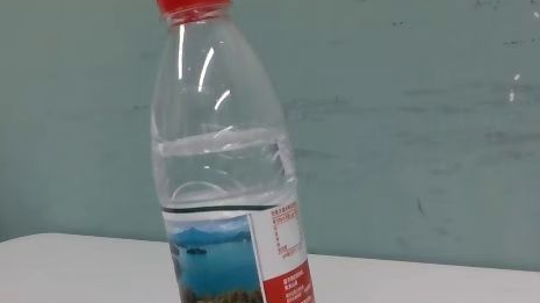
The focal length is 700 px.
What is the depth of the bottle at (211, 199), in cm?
30.9
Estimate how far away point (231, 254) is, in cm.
29.7
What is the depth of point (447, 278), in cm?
54.0
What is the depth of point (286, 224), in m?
0.304
